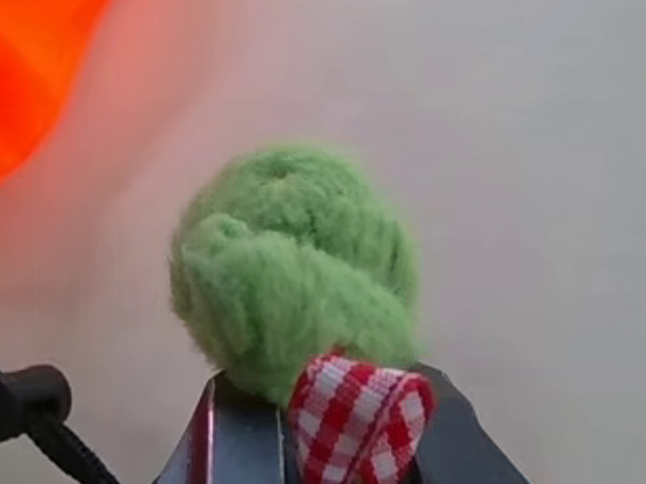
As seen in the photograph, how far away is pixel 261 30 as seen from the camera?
0.190 m

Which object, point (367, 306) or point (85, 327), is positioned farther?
point (85, 327)

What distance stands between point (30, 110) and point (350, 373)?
115mm

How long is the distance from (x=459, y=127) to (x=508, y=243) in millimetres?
28

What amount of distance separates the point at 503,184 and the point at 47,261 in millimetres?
92

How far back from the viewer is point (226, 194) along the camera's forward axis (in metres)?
0.090

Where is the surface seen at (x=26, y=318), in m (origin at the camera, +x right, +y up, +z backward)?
(-0.058, -0.015, -0.160)

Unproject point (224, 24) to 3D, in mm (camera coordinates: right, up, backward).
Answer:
(-22, 48, -191)

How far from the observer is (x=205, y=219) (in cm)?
8.8

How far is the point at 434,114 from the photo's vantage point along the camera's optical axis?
179mm

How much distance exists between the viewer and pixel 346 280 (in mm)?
84

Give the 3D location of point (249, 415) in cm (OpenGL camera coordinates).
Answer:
(-0.7, -1.6, -7.7)

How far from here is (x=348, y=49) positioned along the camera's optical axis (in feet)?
0.612

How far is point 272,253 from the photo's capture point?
0.080 metres

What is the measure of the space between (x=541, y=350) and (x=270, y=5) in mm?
97

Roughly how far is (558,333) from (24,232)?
0.350ft

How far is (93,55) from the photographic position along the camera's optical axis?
188 millimetres

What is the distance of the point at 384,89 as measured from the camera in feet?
0.596

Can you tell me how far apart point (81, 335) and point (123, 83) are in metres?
0.059
